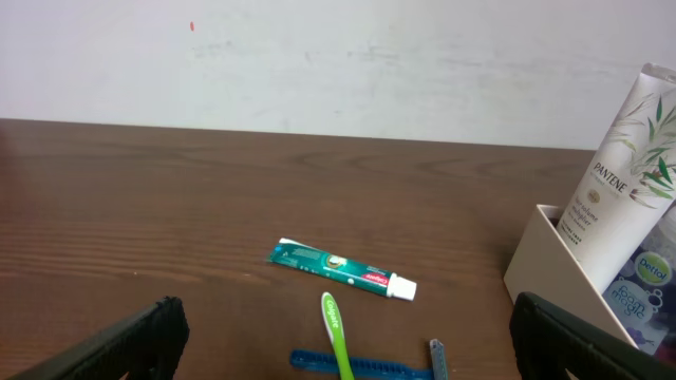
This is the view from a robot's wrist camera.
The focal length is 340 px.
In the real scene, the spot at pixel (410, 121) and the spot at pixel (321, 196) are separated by two hundred fifty-four millimetres, point to point.
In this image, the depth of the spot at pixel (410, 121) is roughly six hundred seven millimetres.
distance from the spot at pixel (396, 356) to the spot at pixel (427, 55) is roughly four hundred fifty-seven millimetres
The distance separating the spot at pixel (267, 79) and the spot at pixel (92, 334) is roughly four hundred twenty-five millimetres.
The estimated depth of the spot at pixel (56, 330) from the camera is two hundred sixty-one millimetres.
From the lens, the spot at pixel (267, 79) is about five hundred sixty-one millimetres away.
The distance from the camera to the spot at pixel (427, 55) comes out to five hundred forty-seven millimetres.
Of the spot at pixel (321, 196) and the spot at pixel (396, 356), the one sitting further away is the spot at pixel (321, 196).
